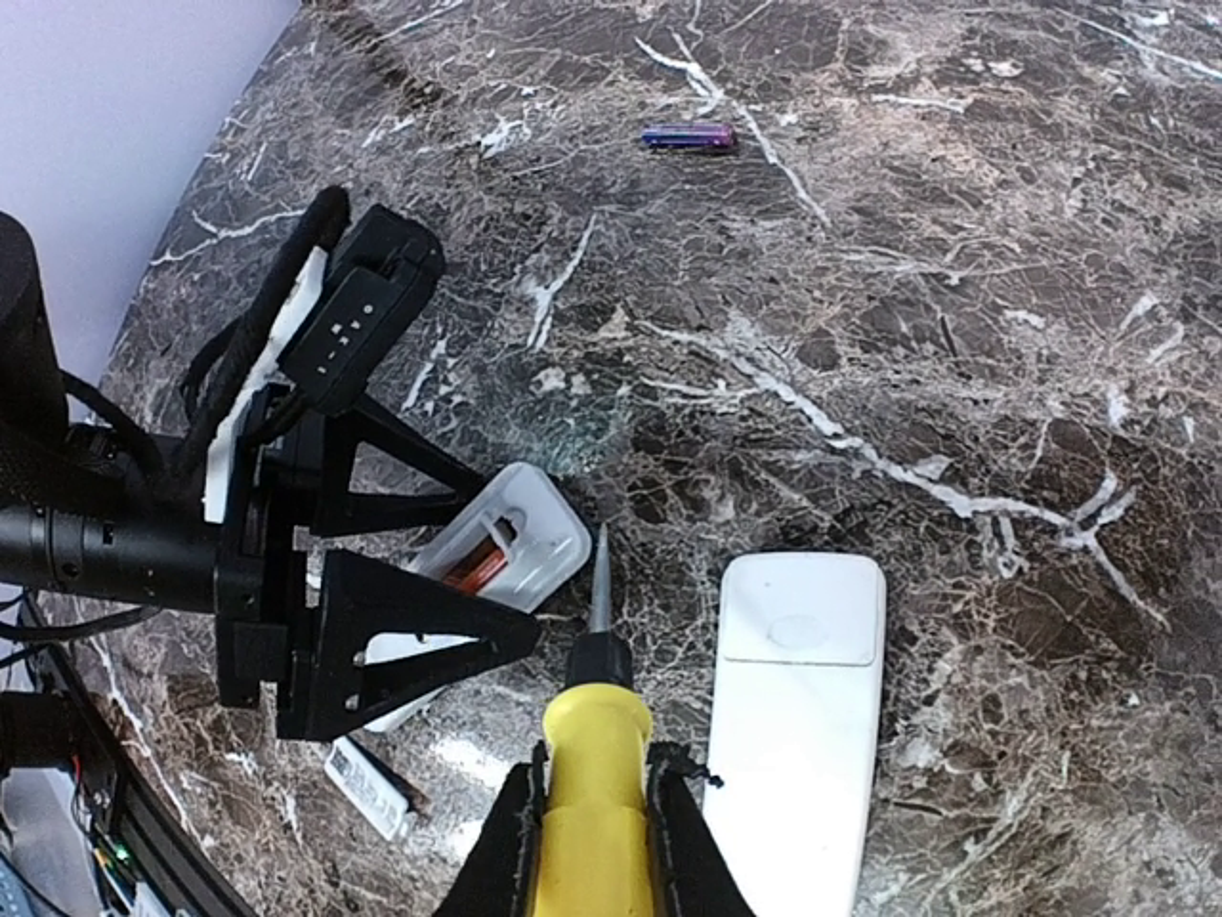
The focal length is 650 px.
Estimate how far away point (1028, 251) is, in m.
0.202
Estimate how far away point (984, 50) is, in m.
0.225
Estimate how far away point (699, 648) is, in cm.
22.1
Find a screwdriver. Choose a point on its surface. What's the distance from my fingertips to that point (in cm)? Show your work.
Where the fingertips would meet: pixel (594, 791), depth ≈ 9.4 cm
Screwdriver: pixel (596, 725), depth ≈ 9.8 cm
Ahead = object depth - fingertip depth = 9.8 - 9.4 = 0.4 cm
Right of the fingertips ≈ 0.0 cm
Down from the fingertips ≈ -1.0 cm
Straight-line distance = √(ahead² + right² + down²) = √(0.4² + 0.0² + (-1.0)²) = 1.1 cm
